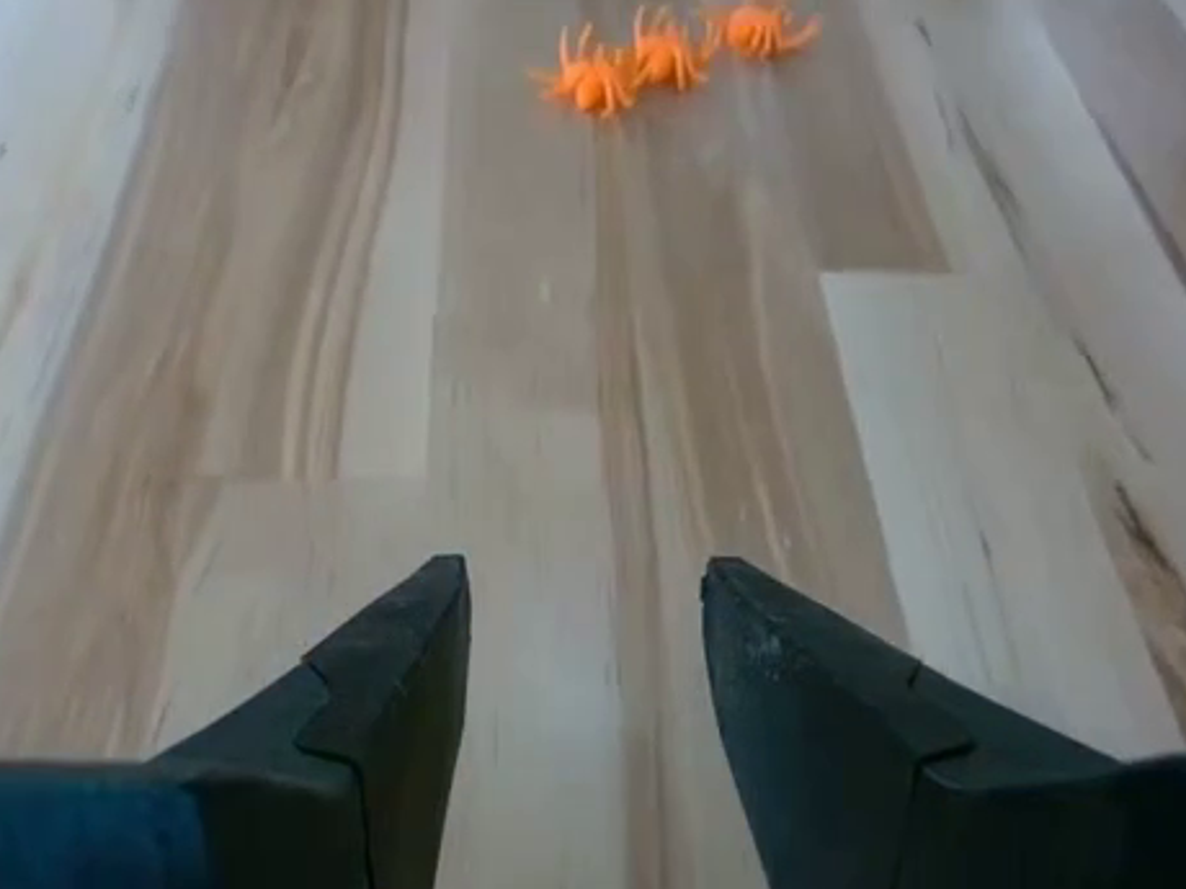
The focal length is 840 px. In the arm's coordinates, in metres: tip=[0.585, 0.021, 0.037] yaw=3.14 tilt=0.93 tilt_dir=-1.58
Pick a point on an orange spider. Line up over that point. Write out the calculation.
Orange spider: pixel (591, 83)
Spot straight below the gripper: (576, 693)
Error right in the image ≈ 0.010 m
Error up in the image ≈ 0.160 m
Image right, in the arm's axes = (cos(yaw), sin(yaw)) = (cos(3.14), sin(3.14)) = (-1.000, 0.002)
Image up, in the arm's axes = (-sin(yaw), cos(yaw)) = (-0.002, -1.000)
Move = error right × image right + error up × image up = 0.010 × (-1.000, 0.002) + 0.160 × (-0.002, -1.000) = (-0.010, -0.160) m
New position = tip + move = (0.585, 0.021) + (-0.010, -0.160) = (0.575, -0.139) m
Distance to move = √((-0.010)² + (-0.160)²) = 0.160 m
Lined up before the move (within 0.02 m)? 0.160 ≥ 0.02, so no
